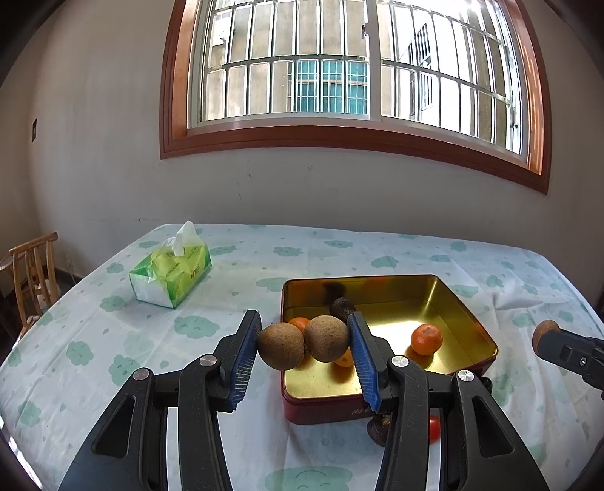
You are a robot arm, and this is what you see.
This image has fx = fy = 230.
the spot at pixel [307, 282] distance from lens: 12.3 in
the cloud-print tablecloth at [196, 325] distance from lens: 11.4 in
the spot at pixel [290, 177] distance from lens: 27.3 in
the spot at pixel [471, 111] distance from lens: 25.7 in
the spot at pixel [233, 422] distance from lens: 6.8 in
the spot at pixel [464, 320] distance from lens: 9.7 in
